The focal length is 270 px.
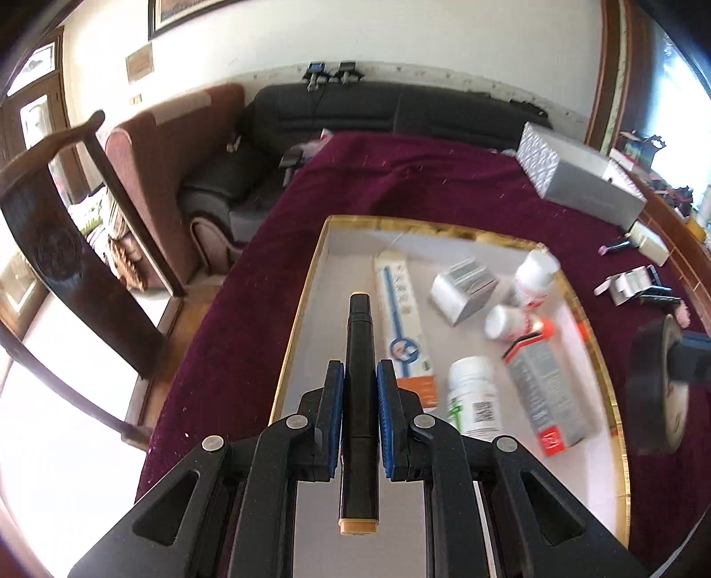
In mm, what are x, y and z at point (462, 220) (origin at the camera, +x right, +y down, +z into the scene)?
(134, -103, 318)

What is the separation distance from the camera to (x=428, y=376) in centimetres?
15.7

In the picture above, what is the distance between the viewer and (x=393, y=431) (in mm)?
74

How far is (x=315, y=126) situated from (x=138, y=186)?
90.7 cm

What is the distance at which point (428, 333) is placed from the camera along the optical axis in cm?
20.0

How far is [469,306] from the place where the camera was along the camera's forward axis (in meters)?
0.19

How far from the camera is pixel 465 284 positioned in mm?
190

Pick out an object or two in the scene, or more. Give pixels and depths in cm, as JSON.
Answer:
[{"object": "grey-and-red carton", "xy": [545, 391], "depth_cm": 14.4}, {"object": "gold-rimmed tray", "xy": [302, 311], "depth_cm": 16.5}, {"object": "maroon tabletop", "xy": [400, 187], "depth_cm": 34.6}, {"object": "black marker", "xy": [360, 356], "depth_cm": 12.6}]

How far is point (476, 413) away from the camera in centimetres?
13.1

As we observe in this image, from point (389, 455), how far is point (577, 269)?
0.35 meters

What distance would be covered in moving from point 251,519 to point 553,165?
567 mm

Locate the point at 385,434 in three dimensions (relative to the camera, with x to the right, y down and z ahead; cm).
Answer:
(0.9, 4.0, 7.6)

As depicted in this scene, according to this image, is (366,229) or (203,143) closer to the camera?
(366,229)

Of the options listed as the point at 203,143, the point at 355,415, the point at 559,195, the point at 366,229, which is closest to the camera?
the point at 355,415

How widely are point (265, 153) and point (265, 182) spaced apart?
0.28 meters

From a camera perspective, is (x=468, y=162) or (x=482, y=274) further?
(x=468, y=162)

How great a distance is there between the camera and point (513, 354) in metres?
0.17

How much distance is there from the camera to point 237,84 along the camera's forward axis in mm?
1176
